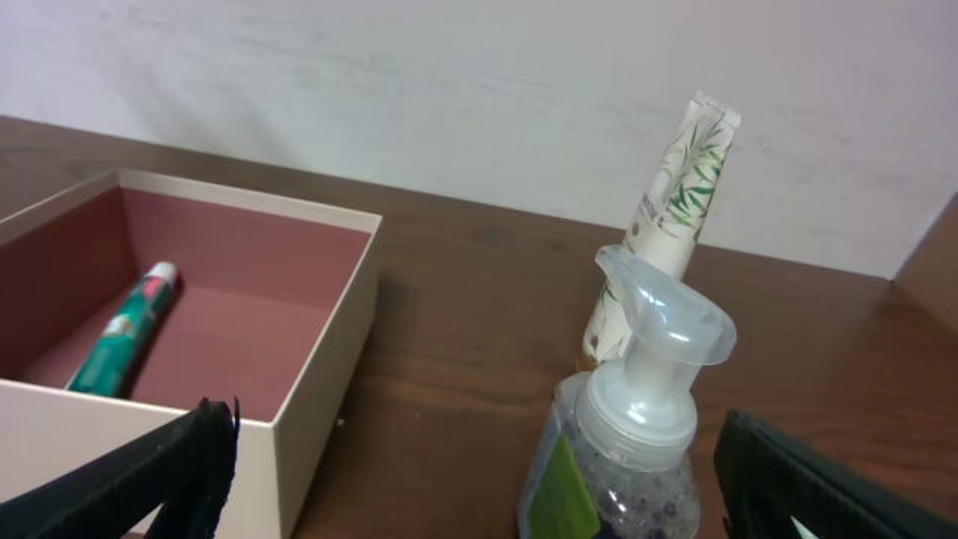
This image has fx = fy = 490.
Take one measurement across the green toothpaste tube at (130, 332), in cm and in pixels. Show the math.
Physical span ≈ 2.5 cm
Opposite edges: (111, 320), (145, 342)
Apparent span = √((145 − 111)² + (342 − 320)²) = 40 px
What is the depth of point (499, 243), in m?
0.531
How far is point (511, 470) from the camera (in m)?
0.287
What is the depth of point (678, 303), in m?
0.155
